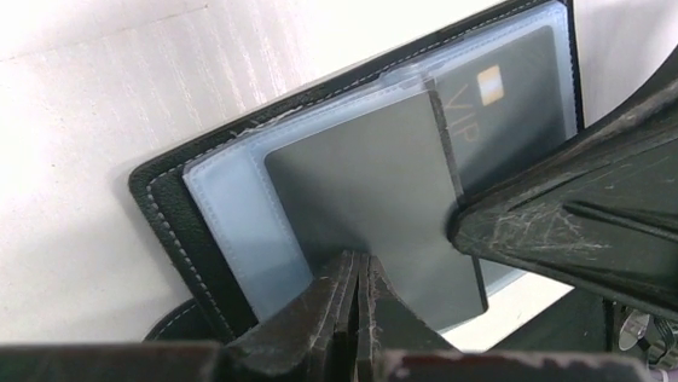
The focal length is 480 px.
* **end effector tip to the plain grey card distance:** 1 inch
